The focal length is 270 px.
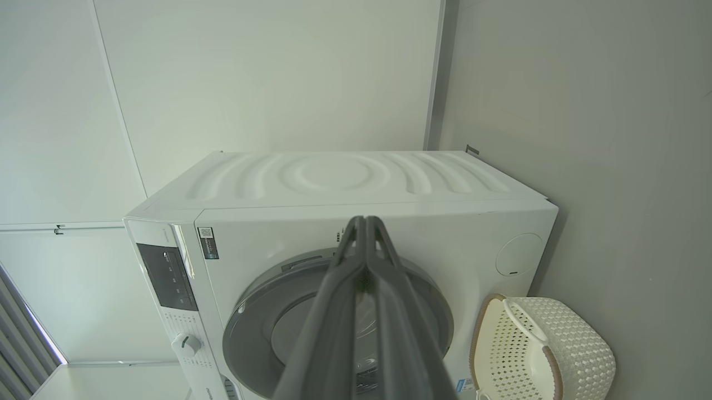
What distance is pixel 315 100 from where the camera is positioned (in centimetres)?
99.2

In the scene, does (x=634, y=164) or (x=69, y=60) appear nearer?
(x=634, y=164)

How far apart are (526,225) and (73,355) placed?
207.6cm

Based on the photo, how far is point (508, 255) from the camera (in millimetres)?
555

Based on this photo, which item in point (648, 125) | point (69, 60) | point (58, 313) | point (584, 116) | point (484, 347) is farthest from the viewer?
point (58, 313)

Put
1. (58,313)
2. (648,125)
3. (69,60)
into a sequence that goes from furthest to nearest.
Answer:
(58,313) > (69,60) > (648,125)

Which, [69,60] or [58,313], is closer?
[69,60]

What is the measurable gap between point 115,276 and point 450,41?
1712 millimetres

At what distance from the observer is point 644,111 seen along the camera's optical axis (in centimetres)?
39.0

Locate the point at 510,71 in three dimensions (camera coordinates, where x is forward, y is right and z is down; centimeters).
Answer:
(70.2, 40.9, -39.4)

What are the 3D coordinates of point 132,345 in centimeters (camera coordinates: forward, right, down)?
(131.5, -113.0, 63.5)

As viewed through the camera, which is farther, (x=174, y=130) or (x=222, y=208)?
(x=174, y=130)

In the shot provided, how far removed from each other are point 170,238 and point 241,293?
0.545 ft

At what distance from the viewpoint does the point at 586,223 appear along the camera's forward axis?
489mm

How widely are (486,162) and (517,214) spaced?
34.1 centimetres

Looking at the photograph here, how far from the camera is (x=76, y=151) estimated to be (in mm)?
946

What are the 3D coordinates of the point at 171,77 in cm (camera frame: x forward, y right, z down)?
(90.5, -63.4, -49.2)

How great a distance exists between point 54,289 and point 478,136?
6.117 feet

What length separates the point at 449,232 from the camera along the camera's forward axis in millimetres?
516

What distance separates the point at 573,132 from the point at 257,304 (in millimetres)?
698

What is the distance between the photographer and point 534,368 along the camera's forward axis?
0.585 meters

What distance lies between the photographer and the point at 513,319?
0.535 m

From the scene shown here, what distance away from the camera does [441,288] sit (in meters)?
0.570
